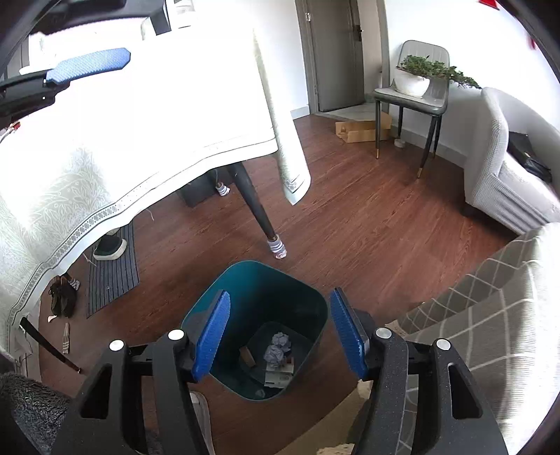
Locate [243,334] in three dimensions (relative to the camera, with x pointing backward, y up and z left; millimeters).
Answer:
(-542, -270, 99)

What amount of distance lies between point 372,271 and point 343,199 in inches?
15.55

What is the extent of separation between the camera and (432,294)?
0.57 metres

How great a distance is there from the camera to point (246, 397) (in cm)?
25.8

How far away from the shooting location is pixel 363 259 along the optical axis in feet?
2.35

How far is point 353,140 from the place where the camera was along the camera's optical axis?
1.34 metres

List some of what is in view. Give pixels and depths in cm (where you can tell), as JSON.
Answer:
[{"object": "table leg", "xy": [277, 247], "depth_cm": 73.5}, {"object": "dark wooden floor", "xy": [368, 228], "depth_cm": 81.1}, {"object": "small brown scrap", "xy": [247, 355], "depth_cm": 52.9}, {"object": "flat printed slip", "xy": [278, 376], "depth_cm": 46.9}, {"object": "teal plastic waste bin", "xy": [210, 305]}]

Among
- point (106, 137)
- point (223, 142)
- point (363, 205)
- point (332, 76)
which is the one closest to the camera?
point (106, 137)

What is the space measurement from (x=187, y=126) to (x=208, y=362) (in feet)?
1.18

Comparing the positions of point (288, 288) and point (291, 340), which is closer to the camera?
point (288, 288)

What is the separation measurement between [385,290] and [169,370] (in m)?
0.69

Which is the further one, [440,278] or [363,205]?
[363,205]

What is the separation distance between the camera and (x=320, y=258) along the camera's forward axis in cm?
74.6

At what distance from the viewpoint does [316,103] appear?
6.183ft

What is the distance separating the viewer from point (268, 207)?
0.98m

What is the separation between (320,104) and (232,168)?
1918mm

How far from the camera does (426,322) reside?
303mm

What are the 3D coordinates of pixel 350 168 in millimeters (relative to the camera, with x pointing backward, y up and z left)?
(-1119, 376, -400)
